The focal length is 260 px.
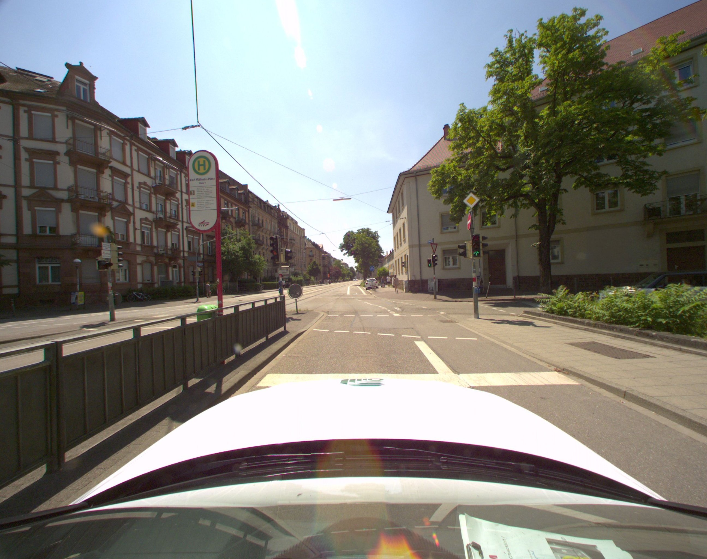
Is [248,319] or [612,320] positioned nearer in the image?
[248,319]

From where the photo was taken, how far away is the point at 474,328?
7898 millimetres

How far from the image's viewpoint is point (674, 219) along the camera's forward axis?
1434 cm

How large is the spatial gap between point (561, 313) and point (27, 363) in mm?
13248

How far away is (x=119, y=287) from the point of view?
2366 centimetres

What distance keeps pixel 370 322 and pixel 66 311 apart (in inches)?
884

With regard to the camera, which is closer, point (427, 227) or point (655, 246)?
point (655, 246)

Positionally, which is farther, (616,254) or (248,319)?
(616,254)

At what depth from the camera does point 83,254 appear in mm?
21372

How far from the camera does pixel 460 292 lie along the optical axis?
67.1 ft

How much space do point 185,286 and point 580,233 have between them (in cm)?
3448

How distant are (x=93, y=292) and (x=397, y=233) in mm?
28759

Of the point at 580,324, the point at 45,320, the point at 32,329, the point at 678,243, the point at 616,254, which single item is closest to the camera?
the point at 580,324

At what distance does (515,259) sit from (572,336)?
1546 cm

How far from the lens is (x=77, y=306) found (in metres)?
18.5

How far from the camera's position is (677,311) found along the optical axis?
5.45m

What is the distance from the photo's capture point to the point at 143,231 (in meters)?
26.9

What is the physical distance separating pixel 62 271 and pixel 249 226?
32.0 metres

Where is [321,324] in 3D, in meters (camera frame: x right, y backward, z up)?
(-1.25, -9.04, -1.56)

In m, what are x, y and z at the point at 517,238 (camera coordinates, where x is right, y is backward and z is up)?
(11.77, -19.58, 2.89)

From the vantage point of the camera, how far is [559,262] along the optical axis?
59.9 ft

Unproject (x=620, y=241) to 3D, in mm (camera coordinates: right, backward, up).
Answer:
(16361, -16538, 2226)

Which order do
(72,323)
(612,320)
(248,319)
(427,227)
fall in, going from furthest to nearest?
(427,227) → (72,323) → (612,320) → (248,319)
